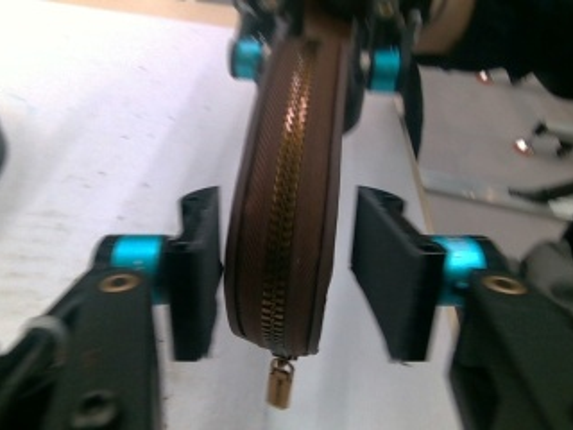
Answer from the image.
Question: Which is closer: the pouch at [287, 196], the spot at [51, 147]?
Answer: the pouch at [287, 196]

Question: Please compute the straight-line distance between the pouch at [287, 196] and the spot at [278, 95]. In cm, please.
Answer: 2.9cm

Question: From the camera, how far is the spot at [251, 212]? In cm, please.
Answer: 8.9cm

Question: Distance to the spot at [2, 154] exceeds distance to the spot at [312, 174] by how much? In cm, please.
Answer: 15.5cm

Question: Measure how far the spot at [2, 154] and the spot at [448, 79] are from each other. In cm, please.
Answer: 213.4cm

Question: For this image, determine the depth of the spot at [278, 95]. In cm, please.
Answer: 9.9cm

Question: The spot at [312, 174] from the spot at [251, 212], distance? In cm, please.
Answer: 1.6cm

